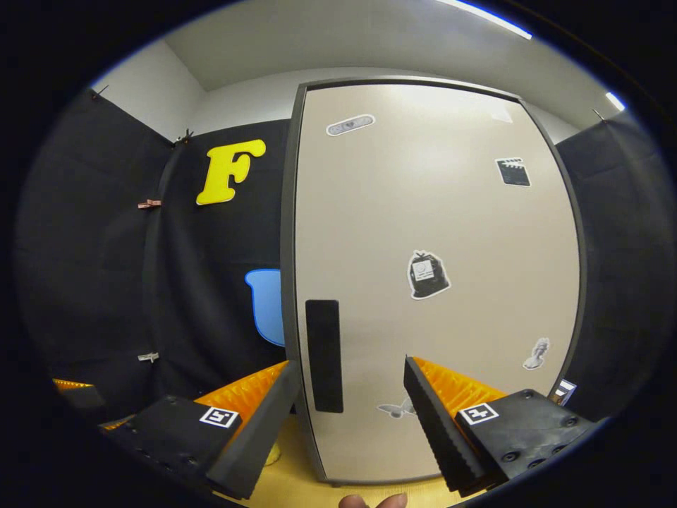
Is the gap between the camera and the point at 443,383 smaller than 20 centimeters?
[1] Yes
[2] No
1
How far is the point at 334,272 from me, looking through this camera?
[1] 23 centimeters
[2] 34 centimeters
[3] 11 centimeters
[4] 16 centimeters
1
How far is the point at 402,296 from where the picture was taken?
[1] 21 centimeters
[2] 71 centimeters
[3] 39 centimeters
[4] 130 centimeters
1
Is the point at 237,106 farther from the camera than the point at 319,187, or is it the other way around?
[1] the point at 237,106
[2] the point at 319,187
1
